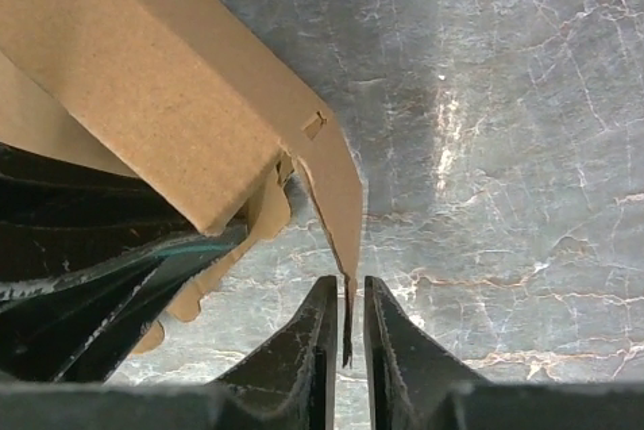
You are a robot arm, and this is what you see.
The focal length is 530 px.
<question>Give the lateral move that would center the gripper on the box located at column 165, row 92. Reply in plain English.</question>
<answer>34mm to the left or so.</answer>
